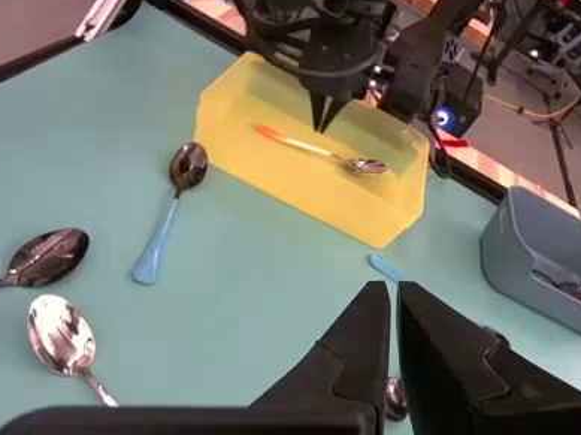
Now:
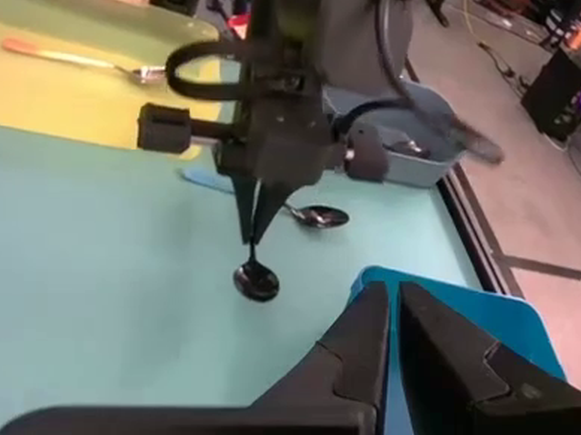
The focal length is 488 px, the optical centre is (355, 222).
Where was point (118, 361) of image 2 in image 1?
hidden
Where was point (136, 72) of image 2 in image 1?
[351, 162]
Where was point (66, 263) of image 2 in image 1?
[267, 312]
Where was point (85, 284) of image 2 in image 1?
[277, 335]
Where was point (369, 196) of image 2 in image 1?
[533, 329]
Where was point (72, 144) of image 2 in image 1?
[292, 211]
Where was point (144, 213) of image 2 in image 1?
[333, 286]
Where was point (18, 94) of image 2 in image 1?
[270, 164]
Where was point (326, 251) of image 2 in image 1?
hidden
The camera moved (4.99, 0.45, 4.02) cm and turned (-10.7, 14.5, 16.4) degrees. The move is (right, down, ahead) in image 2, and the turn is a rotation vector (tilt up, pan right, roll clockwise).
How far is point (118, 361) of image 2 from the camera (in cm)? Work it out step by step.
In image 1: hidden, so can't triangulate
Estimated depth ~ 32.6 cm
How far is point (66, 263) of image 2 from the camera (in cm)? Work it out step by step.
In image 1: (267, 312)
Lens distortion: small
Without the rotation = (267, 312) rotated by (10.7, -14.5, -16.4) degrees = (154, 264)
Parallax in x = 154 - 66 = 88 px
Pixels from centre = 154 - 355 = -201 px
Depth = (focal length * move right - pixels from centre * move ahead) / parallax = (488 * 4.99 - (-201) * 4.02) / 88 = (2435.12 - (-808.02)) / 88 = 3243.14 / 88 = 36.9 cm
